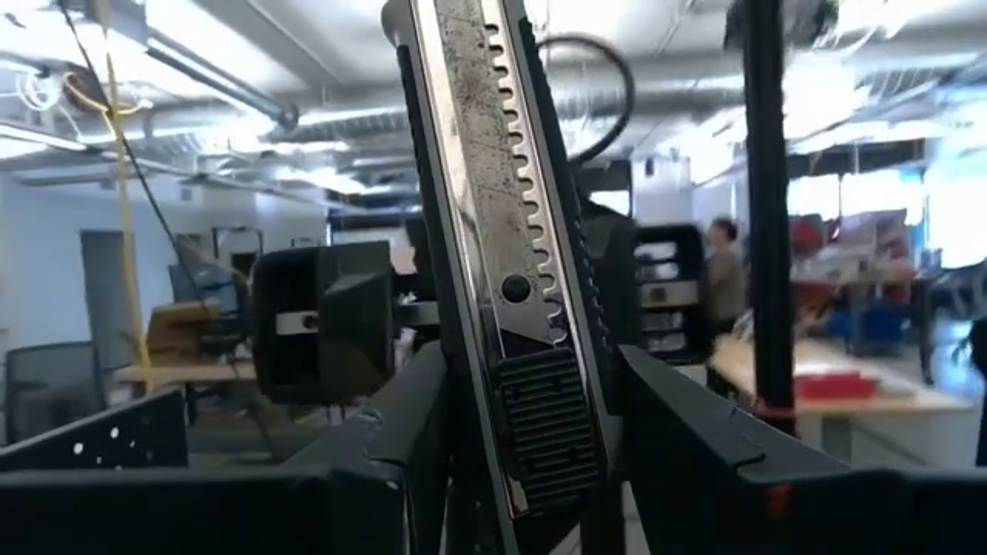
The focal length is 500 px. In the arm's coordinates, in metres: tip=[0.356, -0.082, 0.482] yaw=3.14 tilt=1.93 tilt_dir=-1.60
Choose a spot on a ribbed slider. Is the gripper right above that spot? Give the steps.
Ribbed slider: at (538, 424)
Going straight down, the gripper lands at: (543, 369)
Gap right in the picture ≈ -0.003 m
Gap up in the picture ≈ -0.018 m
Picture right, in the arm's axes = (cos(yaw), sin(yaw)) = (cos(3.14), sin(3.14)) = (-1.000, 0.002)
Picture up, in the arm's axes = (-sin(yaw), cos(yaw)) = (-0.002, -1.000)
Move = gap right × picture right + gap up × picture up = -0.003 × (-1.000, 0.002) + (-0.018) × (-0.002, -1.000) = (0.003, 0.018) m
New position = tip + move = (0.356, -0.082) + (0.003, 0.018) = (0.359, -0.064) m
Length of the move = √(0.003² + 0.018²) = 0.018 m
Lined up (within 0.02 m)? 0.018 < 0.02, so yes
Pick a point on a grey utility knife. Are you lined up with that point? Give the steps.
Grey utility knife: at (491, 232)
Going straight down, the gripper lands at: (543, 369)
Gap right in the picture ≈ -0.009 m
Gap up in the picture ≈ -0.015 m, ignoring height (the point only appears above the landing spot because of the viewpoint)
Picture right, in the arm's axes = (cos(yaw), sin(yaw)) = (cos(3.14), sin(3.14)) = (-1.000, 0.002)
Picture up, in the arm's axes = (-sin(yaw), cos(yaw)) = (-0.002, -1.000)
Move = gap right × picture right + gap up × picture up = -0.009 × (-1.000, 0.002) + (-0.015) × (-0.002, -1.000) = (0.009, 0.015) m
New position = tip + move = (0.356, -0.082) + (0.009, 0.015) = (0.365, -0.067) m
Length of the move = √(0.009² + 0.015²) = 0.017 m
Lined up (within 0.02 m)? 0.017 < 0.02, so yes
